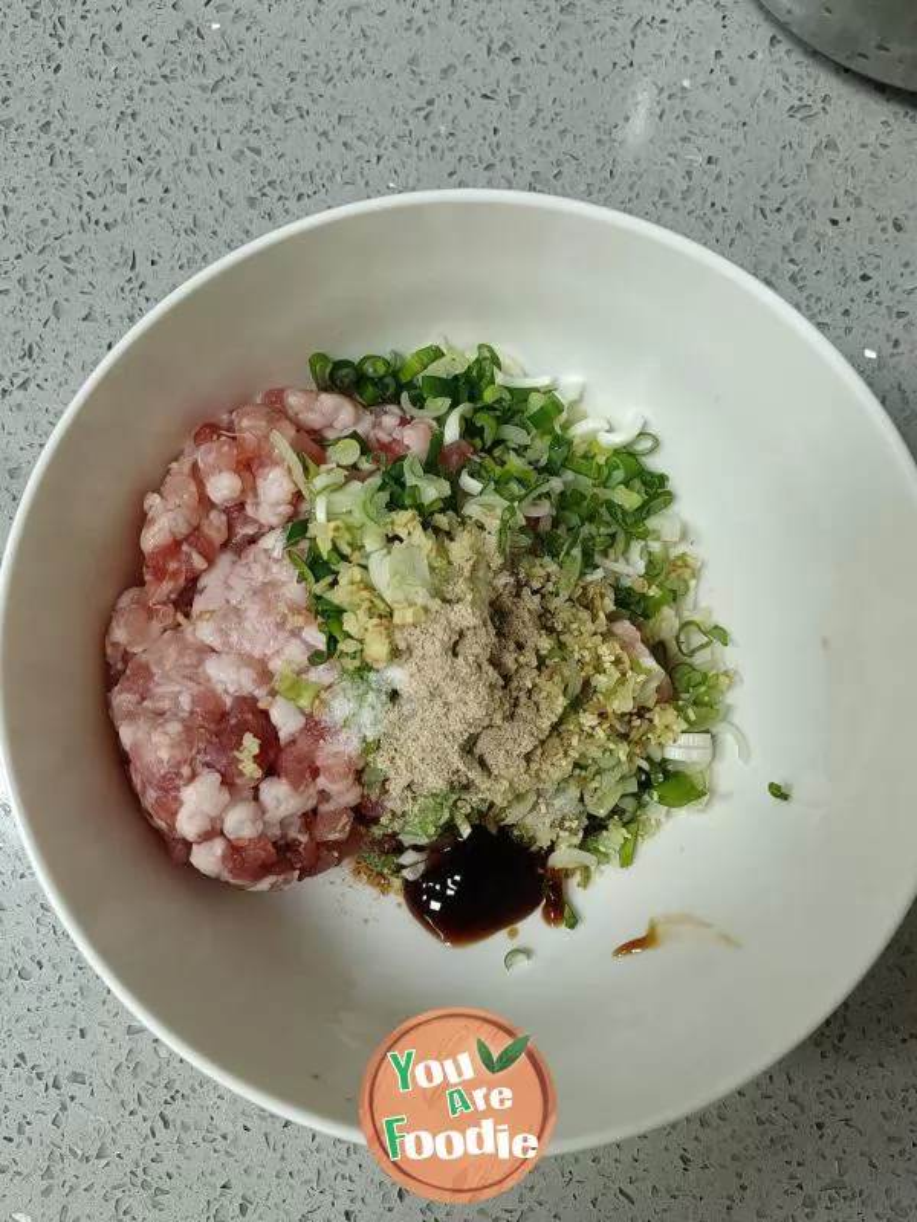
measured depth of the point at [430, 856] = 0.399 m
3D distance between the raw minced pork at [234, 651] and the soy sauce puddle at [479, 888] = 0.094 m
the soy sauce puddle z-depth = 0.400 m
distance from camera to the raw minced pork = 0.373 m
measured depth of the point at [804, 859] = 0.378 m
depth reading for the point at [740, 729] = 0.405 m
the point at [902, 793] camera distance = 0.358 m
